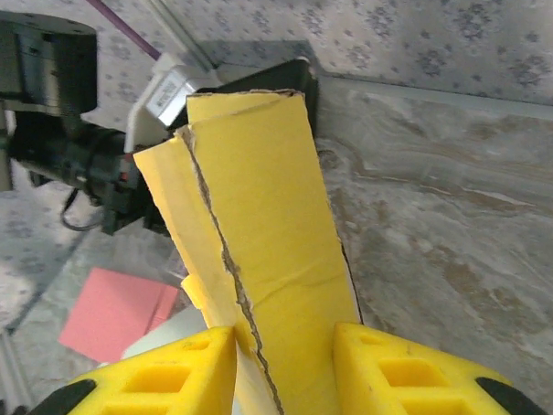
How far into the scene is point 468,120, counting from the camera?
17.4 inches
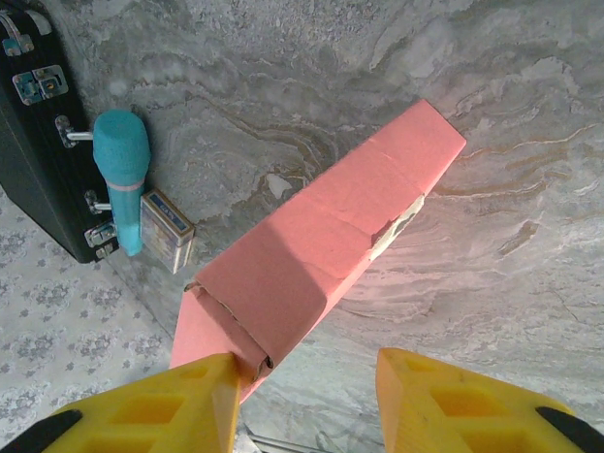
How far into the scene is point 226,230, counting from the camera?
13.4 inches
